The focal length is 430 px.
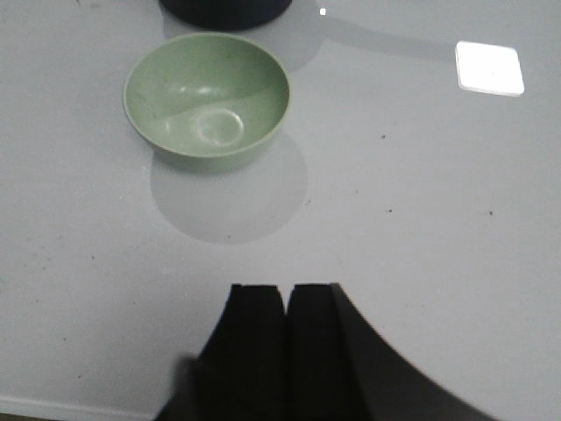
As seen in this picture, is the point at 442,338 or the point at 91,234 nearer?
the point at 442,338

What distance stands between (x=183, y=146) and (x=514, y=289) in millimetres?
301

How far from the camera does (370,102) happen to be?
43.0cm

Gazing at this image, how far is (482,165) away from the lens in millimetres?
395

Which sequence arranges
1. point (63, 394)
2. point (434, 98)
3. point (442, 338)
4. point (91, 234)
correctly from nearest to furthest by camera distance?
point (63, 394) < point (442, 338) < point (91, 234) < point (434, 98)

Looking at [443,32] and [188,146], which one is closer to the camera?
[188,146]

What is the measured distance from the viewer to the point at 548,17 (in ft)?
1.67

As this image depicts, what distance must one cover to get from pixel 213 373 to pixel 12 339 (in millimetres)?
297

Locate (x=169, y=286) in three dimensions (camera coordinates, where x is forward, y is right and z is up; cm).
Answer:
(32.7, -8.7, -6.5)

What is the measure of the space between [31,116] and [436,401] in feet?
1.45

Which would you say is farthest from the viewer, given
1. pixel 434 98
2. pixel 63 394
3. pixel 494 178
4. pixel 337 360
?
pixel 434 98

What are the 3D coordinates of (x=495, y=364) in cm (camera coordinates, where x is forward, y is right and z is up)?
(30.7, 15.0, -11.6)

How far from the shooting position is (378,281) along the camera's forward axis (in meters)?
0.33

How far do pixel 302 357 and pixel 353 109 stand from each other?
14.40 inches

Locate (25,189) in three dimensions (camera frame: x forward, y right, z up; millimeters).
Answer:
(366, -218, 10)

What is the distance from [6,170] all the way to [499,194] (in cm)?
43.0

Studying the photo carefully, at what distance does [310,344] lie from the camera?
89 millimetres

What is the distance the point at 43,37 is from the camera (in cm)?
46.2

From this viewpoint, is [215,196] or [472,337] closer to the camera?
[472,337]

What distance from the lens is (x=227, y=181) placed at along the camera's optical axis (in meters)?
0.38

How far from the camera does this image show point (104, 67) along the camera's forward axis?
1.444 ft

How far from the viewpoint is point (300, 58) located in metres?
0.46

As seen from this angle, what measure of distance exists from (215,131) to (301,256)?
14.9cm
